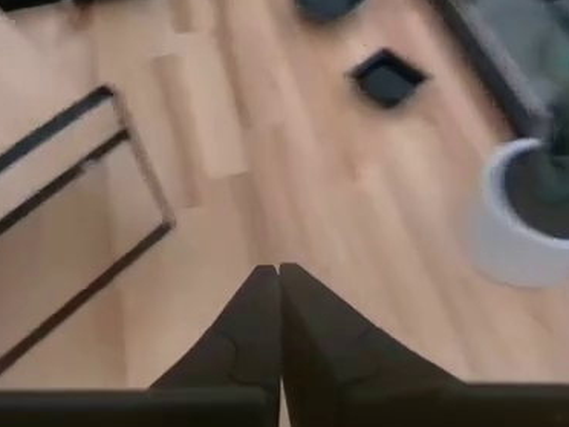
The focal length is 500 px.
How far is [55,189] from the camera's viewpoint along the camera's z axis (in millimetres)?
291

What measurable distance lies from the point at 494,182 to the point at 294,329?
0.33 meters

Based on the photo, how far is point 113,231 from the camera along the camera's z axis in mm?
431

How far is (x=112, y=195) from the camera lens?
449mm

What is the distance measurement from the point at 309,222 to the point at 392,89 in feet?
0.57

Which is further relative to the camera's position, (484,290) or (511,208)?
(484,290)

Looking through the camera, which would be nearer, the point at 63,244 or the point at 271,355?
the point at 271,355

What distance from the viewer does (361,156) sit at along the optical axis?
1.569ft

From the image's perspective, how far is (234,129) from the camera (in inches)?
19.30

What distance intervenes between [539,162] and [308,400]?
32.9cm

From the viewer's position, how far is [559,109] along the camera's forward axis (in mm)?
311

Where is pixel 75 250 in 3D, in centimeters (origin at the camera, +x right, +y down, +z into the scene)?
(-18.4, 3.2, 42.1)

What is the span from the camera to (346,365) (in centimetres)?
6.5

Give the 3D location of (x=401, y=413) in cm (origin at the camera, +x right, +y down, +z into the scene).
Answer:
(1.1, 1.9, 4.9)

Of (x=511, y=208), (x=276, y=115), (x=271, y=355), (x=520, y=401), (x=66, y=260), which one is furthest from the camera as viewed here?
(x=276, y=115)

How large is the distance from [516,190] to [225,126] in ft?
0.86

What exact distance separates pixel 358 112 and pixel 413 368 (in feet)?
1.50

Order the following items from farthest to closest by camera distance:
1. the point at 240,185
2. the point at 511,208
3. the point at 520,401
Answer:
the point at 240,185 → the point at 511,208 → the point at 520,401

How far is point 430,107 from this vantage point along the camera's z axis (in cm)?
50.8

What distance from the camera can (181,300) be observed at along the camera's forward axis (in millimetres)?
403

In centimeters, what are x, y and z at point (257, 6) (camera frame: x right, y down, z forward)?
(-3.3, -24.5, 58.1)

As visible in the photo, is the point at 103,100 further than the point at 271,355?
Yes

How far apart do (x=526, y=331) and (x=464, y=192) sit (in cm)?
12.7
